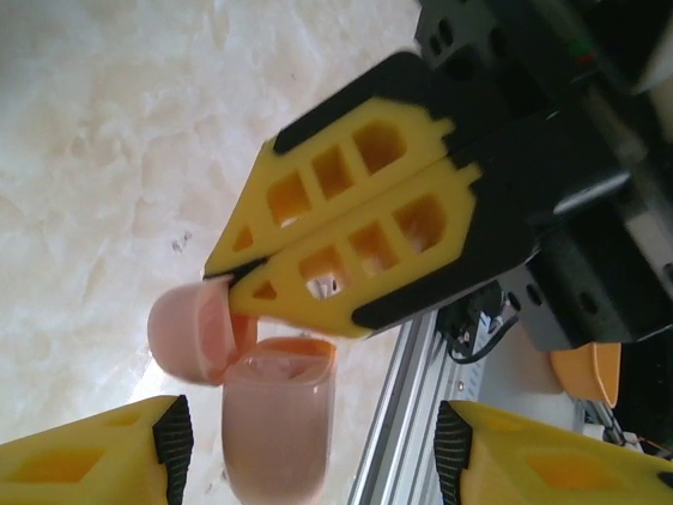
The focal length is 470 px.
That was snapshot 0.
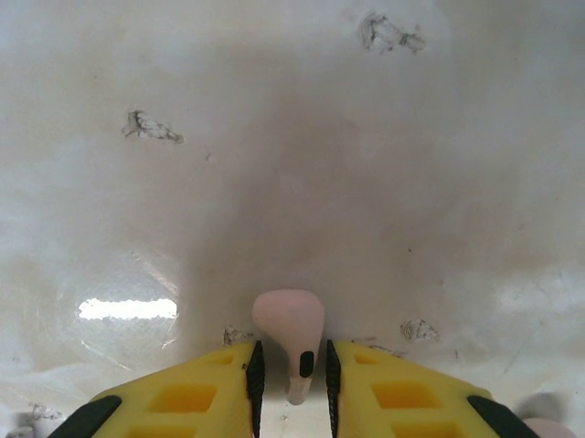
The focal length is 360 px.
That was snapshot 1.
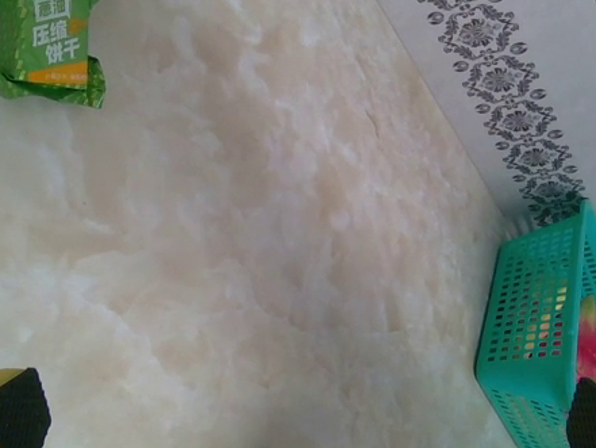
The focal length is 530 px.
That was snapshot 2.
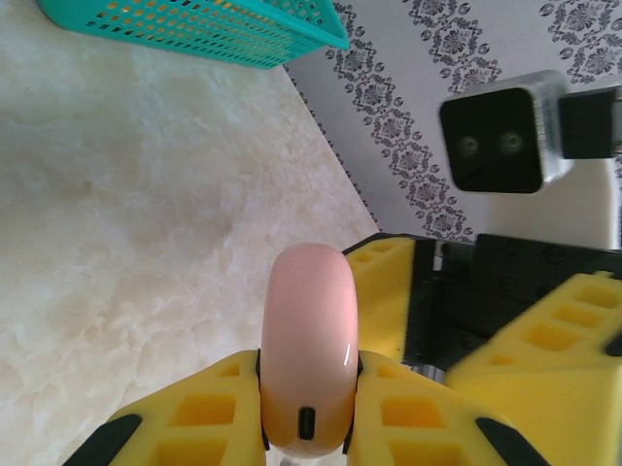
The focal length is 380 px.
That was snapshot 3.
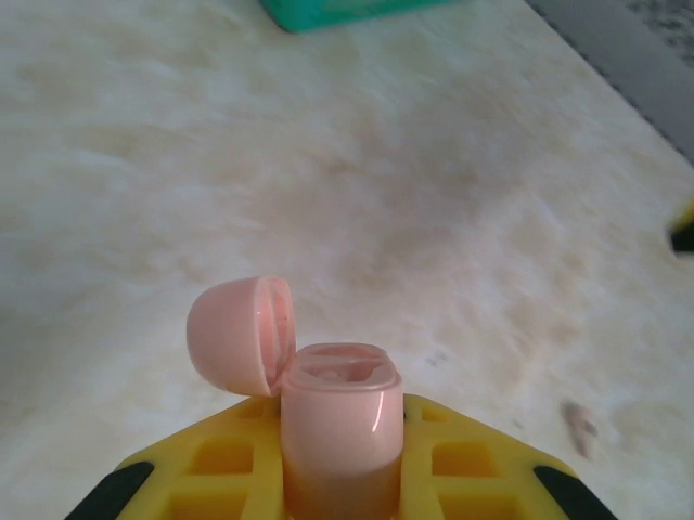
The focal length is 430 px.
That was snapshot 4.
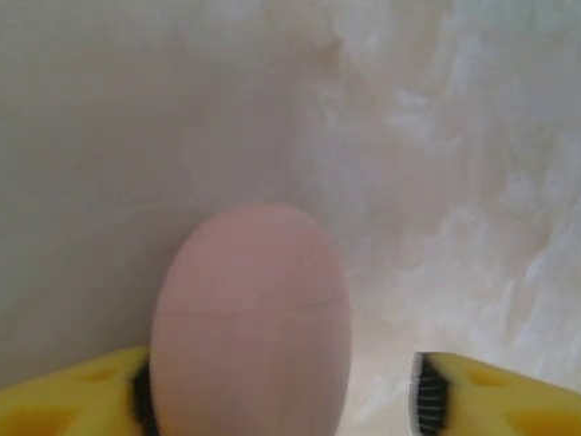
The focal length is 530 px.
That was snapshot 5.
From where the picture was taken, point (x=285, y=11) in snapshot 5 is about 4.7 inches away.
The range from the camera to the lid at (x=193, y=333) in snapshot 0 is 3.6 inches.
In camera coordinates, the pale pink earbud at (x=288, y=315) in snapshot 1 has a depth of 3.4 inches.
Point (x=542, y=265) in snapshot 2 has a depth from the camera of 23.0 inches.
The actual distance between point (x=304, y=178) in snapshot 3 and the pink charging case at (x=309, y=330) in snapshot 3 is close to 16.0 inches.
